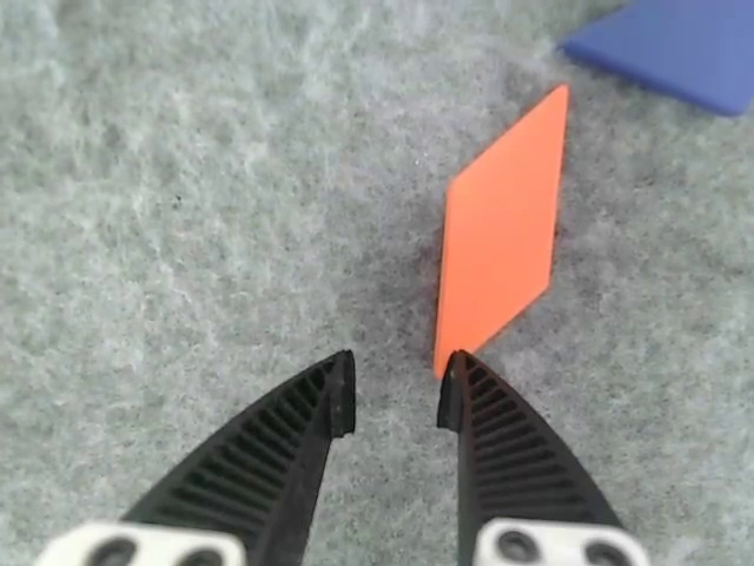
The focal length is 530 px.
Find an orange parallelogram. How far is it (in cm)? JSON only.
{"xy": [501, 203], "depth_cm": 12.6}
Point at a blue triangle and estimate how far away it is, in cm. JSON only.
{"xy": [687, 50], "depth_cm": 12.4}
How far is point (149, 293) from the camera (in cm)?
13.3
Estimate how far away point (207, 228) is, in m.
0.131
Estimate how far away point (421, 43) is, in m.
0.127
